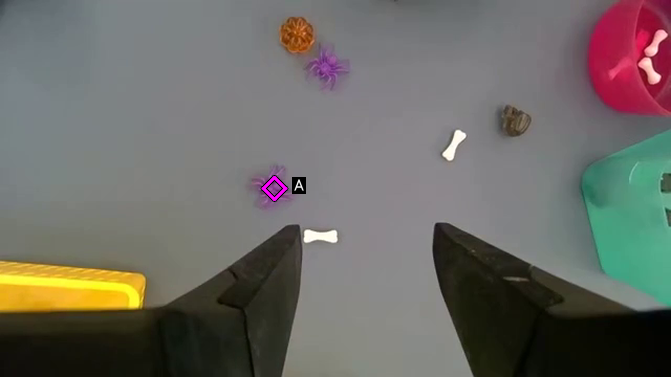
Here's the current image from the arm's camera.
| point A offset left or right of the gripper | left by 5.4cm |
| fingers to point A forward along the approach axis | 13.0cm |
